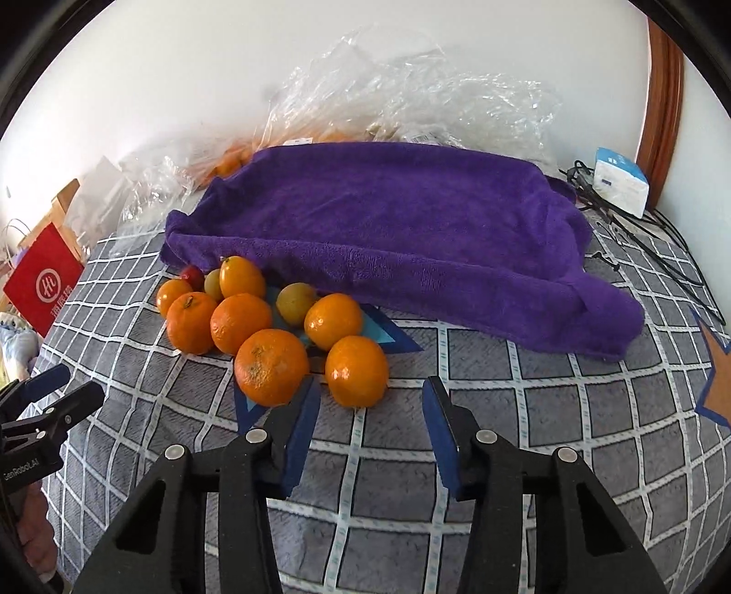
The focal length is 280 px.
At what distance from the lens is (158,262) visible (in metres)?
0.238

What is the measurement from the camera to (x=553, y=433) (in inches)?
4.53

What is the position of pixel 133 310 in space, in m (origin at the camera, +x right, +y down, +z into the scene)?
(-0.224, -0.001, 0.195)

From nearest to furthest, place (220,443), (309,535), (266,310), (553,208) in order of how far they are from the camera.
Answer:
(309,535), (220,443), (266,310), (553,208)

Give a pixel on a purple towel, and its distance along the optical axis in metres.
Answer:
[389,220], 0.232 metres

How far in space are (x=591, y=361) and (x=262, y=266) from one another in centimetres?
22.9

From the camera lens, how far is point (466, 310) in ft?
0.513

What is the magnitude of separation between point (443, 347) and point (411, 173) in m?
0.218

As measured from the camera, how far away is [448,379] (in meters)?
0.144

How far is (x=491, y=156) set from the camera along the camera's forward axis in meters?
0.255

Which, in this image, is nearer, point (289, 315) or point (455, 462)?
point (455, 462)

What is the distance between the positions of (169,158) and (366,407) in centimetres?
45.4

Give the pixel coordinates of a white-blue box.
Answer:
(622, 181)

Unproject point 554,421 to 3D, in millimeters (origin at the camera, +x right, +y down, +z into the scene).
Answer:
(98, 59, 119)

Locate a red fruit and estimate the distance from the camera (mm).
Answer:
(192, 276), 194 mm

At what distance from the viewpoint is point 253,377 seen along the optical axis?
125 millimetres

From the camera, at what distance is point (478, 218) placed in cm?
22.8

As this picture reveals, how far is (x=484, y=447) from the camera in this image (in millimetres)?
67

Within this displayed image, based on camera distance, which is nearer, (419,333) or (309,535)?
(309,535)

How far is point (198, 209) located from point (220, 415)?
0.673 ft
